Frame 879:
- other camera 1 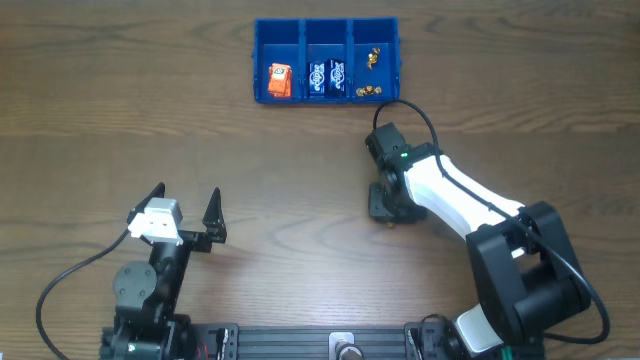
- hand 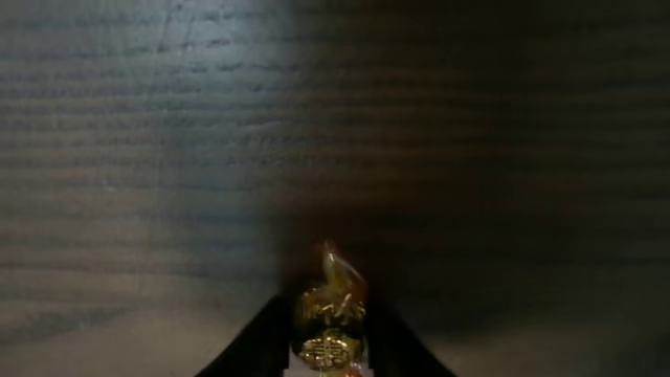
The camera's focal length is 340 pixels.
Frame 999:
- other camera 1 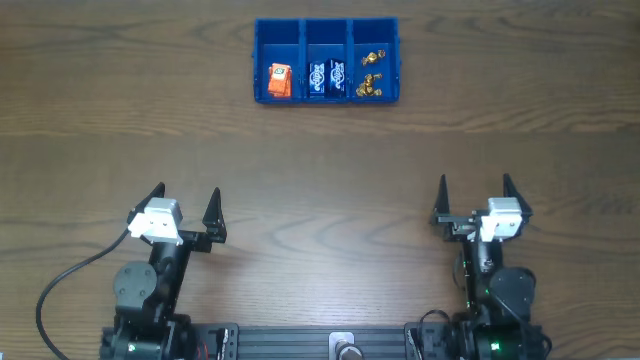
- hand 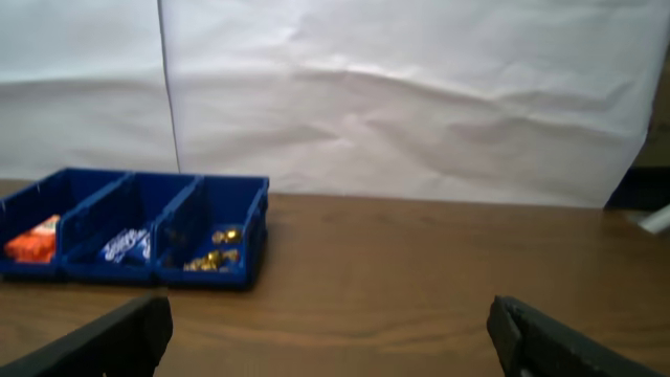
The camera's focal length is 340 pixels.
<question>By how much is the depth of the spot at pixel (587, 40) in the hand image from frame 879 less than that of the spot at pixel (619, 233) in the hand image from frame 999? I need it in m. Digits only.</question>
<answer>0.493</answer>
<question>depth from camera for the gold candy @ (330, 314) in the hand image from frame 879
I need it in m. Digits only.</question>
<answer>0.082</answer>
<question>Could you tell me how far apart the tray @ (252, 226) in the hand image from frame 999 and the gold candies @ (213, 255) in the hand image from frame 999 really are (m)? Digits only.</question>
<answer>0.070</answer>
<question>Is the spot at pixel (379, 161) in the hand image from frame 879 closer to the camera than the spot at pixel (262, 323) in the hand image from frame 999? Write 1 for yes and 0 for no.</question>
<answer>1</answer>
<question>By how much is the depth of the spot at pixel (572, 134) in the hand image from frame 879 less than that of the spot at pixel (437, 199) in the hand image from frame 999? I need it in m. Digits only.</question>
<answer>0.562</answer>
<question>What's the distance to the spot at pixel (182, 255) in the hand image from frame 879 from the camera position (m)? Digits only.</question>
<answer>0.090</answer>
